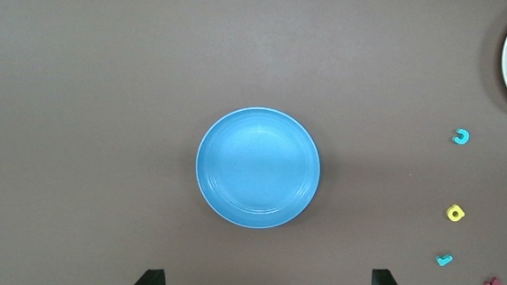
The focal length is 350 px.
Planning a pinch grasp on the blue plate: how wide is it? 19.8 centimetres
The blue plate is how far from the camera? 57.5 centimetres
